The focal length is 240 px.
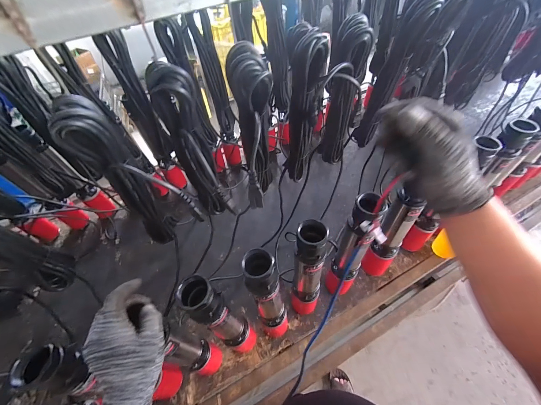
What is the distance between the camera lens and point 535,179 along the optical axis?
3.174 feet

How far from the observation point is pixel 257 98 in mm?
388

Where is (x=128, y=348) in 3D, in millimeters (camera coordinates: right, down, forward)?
(-177, 182, 294)

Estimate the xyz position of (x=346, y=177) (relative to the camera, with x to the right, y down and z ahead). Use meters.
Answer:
(0.357, -0.119, 1.102)

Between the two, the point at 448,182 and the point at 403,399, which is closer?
the point at 448,182

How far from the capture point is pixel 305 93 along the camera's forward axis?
438 mm

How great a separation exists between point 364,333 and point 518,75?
102.8cm

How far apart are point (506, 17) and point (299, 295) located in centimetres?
83.6

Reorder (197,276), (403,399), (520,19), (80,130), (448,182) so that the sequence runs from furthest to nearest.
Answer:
(403,399), (520,19), (197,276), (80,130), (448,182)

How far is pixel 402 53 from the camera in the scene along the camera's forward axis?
47.5 centimetres

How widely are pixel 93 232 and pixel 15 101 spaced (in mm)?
587

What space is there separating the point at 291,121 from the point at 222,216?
528 millimetres

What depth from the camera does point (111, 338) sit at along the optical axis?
300 millimetres

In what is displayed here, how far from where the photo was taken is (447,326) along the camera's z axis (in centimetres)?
128.2

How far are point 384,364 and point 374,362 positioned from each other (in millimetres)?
54

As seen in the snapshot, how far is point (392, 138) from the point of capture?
0.282 metres

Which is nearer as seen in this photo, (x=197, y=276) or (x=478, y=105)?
(x=197, y=276)

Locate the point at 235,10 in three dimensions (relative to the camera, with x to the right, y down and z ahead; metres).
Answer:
(-0.087, -0.481, 0.590)

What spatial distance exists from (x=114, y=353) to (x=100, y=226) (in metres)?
0.854

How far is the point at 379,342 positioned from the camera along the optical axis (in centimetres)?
130.4

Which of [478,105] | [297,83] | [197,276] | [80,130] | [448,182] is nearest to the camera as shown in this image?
[448,182]

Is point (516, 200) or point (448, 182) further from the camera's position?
point (516, 200)

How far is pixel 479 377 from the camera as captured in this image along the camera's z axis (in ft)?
3.878
